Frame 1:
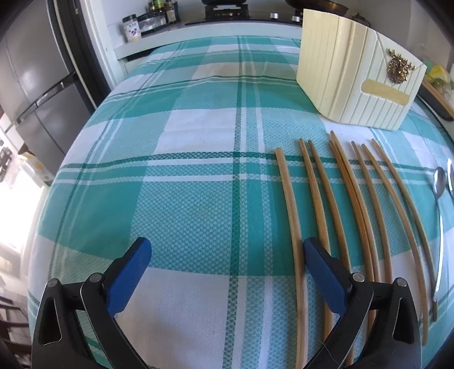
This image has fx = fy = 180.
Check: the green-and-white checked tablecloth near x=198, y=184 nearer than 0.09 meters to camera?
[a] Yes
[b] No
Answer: [b] No
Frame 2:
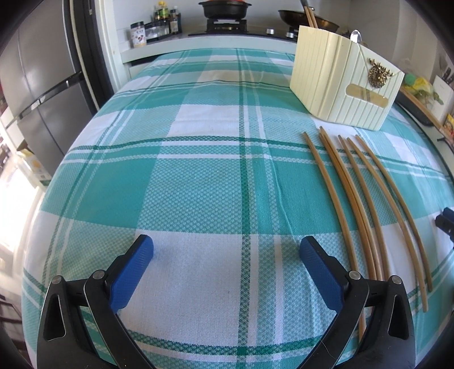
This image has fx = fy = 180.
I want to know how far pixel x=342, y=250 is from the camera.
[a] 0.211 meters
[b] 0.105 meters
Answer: [b] 0.105 meters
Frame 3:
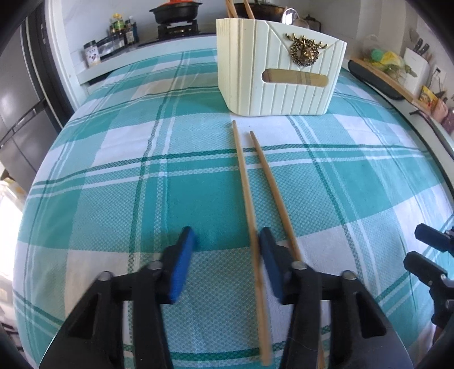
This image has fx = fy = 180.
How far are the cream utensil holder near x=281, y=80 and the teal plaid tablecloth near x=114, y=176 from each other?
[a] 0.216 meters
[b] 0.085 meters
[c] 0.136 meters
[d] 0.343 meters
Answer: [a] 0.216 meters
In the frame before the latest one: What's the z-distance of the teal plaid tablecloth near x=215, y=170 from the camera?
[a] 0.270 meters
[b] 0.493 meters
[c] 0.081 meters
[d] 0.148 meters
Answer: [d] 0.148 meters
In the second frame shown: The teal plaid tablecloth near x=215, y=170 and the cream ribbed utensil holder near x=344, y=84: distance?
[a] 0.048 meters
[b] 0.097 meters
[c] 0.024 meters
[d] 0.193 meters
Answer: [d] 0.193 meters
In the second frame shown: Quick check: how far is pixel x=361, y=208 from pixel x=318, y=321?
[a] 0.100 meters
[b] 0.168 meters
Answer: [a] 0.100 meters
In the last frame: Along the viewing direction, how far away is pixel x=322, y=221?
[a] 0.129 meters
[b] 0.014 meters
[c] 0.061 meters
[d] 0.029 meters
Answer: [a] 0.129 meters
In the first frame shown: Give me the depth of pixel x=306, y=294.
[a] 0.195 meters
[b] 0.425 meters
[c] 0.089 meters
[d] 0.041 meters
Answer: [c] 0.089 meters
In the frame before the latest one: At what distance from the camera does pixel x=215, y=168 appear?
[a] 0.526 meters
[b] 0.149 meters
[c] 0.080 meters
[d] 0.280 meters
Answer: [b] 0.149 meters
